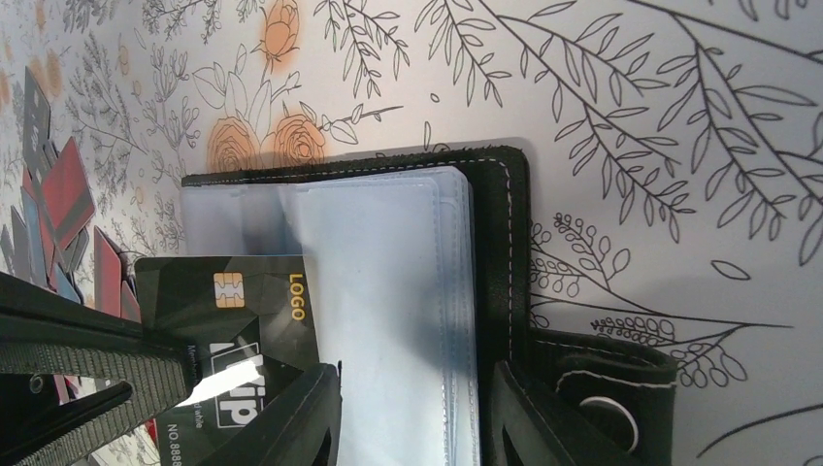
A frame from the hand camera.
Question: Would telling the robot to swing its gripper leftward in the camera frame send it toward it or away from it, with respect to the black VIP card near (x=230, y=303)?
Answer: toward it

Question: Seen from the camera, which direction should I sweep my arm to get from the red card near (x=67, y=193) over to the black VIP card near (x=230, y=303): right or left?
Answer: right

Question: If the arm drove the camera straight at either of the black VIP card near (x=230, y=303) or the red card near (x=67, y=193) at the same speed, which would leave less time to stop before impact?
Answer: the black VIP card

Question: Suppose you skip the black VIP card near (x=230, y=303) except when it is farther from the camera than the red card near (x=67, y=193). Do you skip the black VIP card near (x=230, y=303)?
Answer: yes

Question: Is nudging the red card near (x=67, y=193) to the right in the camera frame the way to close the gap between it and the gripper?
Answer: yes

